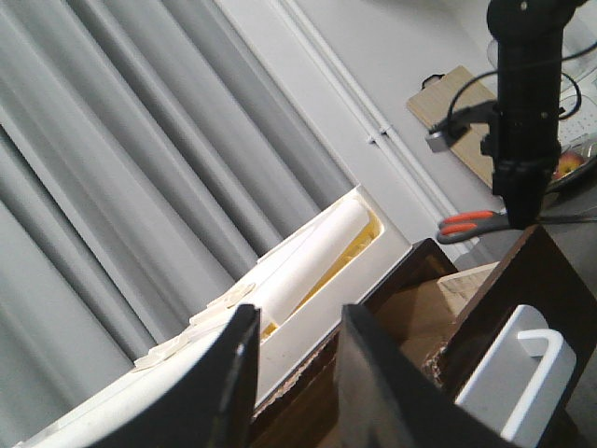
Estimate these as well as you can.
1. Compute the depth difference, the point at 289,15 minus the white-lined dark wood drawer near 408,318.
Options: 165.7 cm | 107.2 cm | 69.4 cm
69.4 cm
2. Quick one: depth of the point at 356,171?
Options: 108.1 cm | 68.0 cm
108.1 cm
3. Which is further off, the point at 517,293 or the point at 408,208?
Options: the point at 408,208 | the point at 517,293
the point at 408,208
4. Kindly provide the distance between the white-lined dark wood drawer near 408,318 and the point at 408,208.
Options: 130.8 cm | 71.5 cm | 39.1 cm | 21.4 cm
71.5 cm
5. Roughly how much farther back than the point at 372,427 is the point at 59,153?
Options: 148.7 cm | 71.8 cm
71.8 cm
